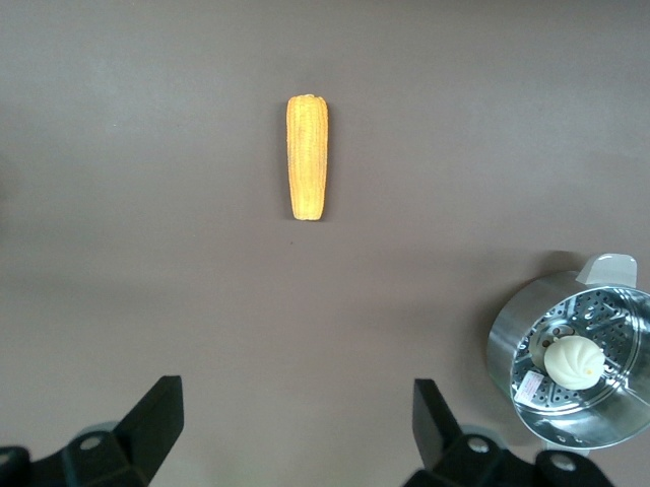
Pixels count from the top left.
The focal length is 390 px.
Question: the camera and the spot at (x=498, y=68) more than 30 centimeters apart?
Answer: yes

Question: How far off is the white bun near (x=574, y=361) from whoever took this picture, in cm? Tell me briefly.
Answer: 55.0 centimeters or so.

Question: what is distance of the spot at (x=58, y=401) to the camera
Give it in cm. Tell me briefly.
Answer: That's 58.5 centimeters.

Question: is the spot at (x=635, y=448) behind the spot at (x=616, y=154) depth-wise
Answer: yes

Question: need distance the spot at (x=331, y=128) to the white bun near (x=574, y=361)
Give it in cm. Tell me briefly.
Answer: It's about 46.9 centimeters.

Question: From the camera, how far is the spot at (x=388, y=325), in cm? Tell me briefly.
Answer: That's 57.9 centimeters.

